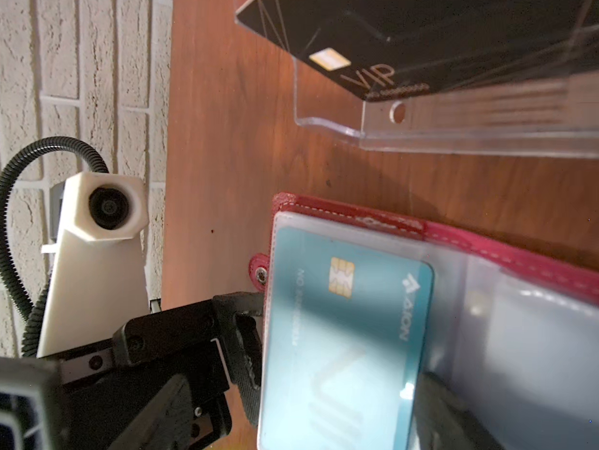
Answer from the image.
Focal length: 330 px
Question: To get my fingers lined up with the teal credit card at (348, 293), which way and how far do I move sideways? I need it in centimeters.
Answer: Right: 1.5 centimeters

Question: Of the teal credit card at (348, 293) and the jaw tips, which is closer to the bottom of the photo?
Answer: The jaw tips

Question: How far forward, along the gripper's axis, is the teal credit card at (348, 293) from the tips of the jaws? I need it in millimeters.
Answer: Around 17 millimeters

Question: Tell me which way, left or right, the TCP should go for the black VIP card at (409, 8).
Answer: Right

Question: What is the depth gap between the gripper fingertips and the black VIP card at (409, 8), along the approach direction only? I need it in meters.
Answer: Around 0.010 meters

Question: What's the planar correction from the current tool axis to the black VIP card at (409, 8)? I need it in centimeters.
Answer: Right: 2.2 centimeters, up: 9.1 centimeters

